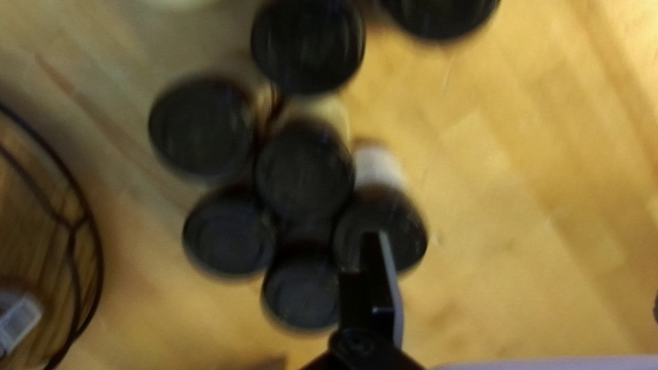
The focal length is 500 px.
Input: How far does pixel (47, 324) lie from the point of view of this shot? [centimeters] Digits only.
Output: 34
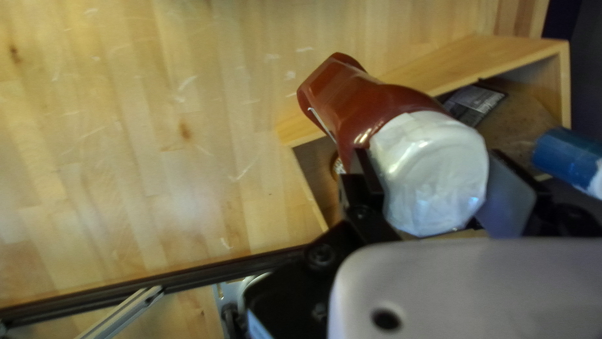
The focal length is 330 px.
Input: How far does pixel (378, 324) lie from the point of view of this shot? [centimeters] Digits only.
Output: 7
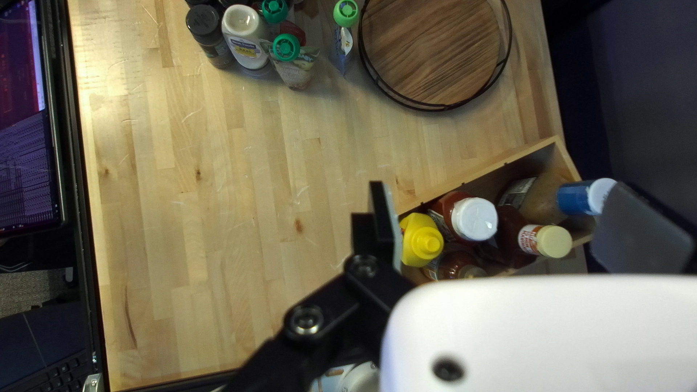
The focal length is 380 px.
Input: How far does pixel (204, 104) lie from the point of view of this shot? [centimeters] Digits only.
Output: 59
